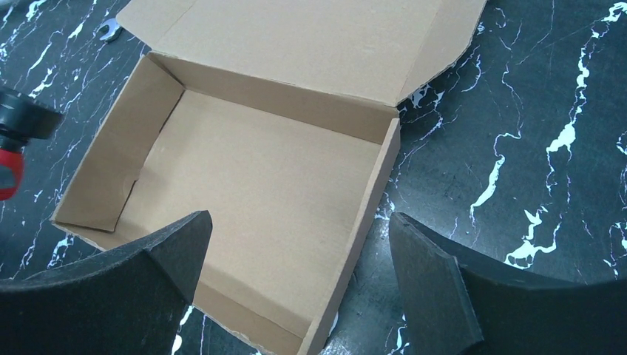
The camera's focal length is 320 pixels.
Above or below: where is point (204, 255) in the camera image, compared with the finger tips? below
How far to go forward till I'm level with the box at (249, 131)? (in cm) about 16.9 cm
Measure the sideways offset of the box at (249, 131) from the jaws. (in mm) 56 mm left
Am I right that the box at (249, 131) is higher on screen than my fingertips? yes
